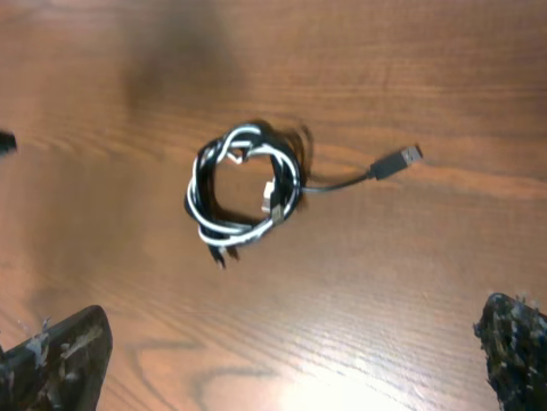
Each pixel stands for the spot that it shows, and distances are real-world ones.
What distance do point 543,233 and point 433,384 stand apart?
0.133m

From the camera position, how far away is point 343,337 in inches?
12.04

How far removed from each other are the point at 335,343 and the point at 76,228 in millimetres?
376

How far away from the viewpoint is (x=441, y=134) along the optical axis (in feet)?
0.957

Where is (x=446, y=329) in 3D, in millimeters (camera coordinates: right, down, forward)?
(128, 92, 270)

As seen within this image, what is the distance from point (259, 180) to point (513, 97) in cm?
22.5

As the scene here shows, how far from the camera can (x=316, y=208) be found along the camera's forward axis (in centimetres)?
33.5

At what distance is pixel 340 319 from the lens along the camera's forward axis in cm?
31.0

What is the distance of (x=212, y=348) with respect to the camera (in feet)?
1.204

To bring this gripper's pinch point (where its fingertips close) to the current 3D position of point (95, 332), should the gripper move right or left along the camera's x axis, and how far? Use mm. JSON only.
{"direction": "left", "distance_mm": 46}

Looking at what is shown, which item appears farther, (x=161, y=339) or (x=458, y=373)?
(x=161, y=339)

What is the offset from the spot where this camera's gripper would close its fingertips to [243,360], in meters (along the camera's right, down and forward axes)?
(-0.031, 0.111, 0.253)

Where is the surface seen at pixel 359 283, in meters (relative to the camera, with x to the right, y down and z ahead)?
(0.072, 0.065, 0.306)

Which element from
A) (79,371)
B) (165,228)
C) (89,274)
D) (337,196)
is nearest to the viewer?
(79,371)

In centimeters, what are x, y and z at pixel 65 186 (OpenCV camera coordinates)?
(-29.0, -2.7, 52.3)

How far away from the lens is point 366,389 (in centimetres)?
29.1

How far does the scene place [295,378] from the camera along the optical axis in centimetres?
32.1

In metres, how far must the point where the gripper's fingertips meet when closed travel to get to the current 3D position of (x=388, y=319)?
0.222

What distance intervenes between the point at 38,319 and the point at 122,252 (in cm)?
18.1

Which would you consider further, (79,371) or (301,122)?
(301,122)

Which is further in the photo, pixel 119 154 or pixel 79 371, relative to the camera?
pixel 119 154

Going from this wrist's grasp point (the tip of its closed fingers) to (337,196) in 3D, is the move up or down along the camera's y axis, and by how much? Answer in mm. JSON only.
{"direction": "up", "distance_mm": 42}

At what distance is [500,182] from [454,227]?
4.7 centimetres

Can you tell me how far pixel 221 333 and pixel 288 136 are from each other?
0.204 metres

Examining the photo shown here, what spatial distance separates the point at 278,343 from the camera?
0.333 meters

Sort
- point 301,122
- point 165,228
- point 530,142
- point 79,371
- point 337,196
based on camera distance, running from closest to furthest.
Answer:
point 79,371 → point 530,142 → point 337,196 → point 301,122 → point 165,228

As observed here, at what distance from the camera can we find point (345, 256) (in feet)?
1.033
